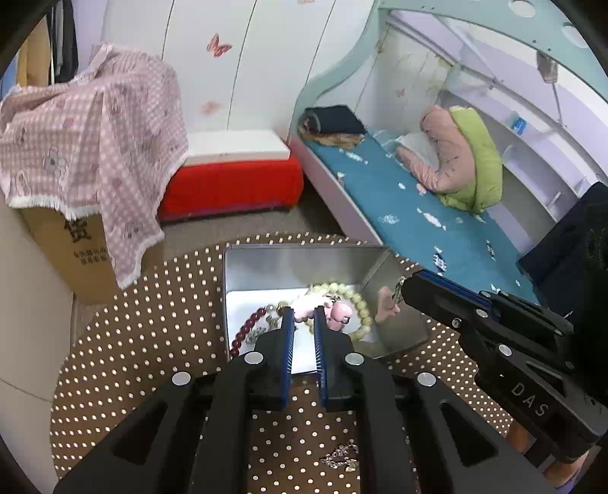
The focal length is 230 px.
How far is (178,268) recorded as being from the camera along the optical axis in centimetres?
21.3

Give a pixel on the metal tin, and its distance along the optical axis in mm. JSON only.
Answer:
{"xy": [300, 262], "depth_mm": 192}

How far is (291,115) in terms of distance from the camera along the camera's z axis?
1238 mm

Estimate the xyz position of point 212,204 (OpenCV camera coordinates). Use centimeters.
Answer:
(-46.5, -25.2, 109.5)

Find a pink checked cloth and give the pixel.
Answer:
(95, 133)

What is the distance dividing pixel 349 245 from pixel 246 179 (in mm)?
1007

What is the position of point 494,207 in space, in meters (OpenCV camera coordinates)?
(1.348, -0.338, 1.249)

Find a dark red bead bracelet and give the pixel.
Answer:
(247, 331)

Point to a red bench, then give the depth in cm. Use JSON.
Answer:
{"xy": [232, 186], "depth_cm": 107.1}

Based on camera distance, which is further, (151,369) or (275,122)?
(275,122)

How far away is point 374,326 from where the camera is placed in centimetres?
21.8

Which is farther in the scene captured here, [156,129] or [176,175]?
[176,175]

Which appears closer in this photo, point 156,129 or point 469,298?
point 469,298

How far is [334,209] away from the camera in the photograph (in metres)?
1.041

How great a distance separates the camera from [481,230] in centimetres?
109.3

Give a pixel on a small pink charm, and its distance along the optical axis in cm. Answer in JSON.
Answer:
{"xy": [386, 300], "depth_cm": 20.5}

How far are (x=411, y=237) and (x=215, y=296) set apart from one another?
0.802 metres

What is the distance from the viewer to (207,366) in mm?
163

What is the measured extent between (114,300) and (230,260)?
0.133 m

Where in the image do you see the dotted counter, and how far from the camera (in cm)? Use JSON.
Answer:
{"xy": [133, 342], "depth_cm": 15.2}

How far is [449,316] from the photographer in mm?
99

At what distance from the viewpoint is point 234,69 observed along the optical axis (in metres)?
0.886

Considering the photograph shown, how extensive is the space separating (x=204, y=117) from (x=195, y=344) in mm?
1272
